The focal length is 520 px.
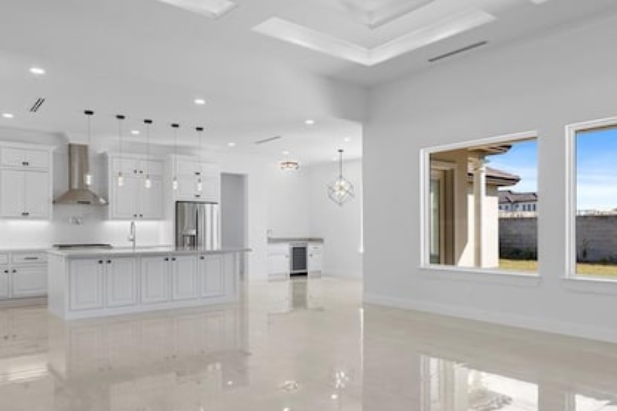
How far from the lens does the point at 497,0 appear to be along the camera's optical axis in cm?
508

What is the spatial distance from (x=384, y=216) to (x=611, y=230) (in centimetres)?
308

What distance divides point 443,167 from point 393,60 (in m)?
1.60

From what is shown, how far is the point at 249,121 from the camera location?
8095 mm

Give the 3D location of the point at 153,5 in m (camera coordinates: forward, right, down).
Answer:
(5.05, -1.47, -1.91)

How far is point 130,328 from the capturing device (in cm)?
588

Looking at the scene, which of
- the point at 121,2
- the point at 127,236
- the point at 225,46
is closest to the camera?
the point at 121,2

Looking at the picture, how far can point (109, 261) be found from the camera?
6743 millimetres

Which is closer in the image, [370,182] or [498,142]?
[498,142]

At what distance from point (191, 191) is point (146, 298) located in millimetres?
3647

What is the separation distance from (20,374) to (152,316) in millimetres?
2571

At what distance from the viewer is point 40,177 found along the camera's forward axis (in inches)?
348

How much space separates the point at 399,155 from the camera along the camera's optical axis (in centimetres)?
744

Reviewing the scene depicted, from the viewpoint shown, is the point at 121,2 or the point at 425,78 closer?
the point at 121,2

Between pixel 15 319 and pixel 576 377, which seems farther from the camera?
pixel 15 319

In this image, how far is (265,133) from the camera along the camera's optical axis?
9.06 metres

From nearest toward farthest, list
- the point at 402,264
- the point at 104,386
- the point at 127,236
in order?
the point at 104,386 < the point at 402,264 < the point at 127,236

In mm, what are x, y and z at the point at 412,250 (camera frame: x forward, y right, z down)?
(7175, 1461, 638)

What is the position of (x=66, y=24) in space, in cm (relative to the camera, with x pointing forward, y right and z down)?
(526, -240, -179)

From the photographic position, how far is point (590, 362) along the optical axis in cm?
431

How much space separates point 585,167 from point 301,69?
12.1 feet

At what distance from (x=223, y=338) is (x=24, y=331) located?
2367mm

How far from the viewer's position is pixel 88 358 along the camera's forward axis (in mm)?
4568
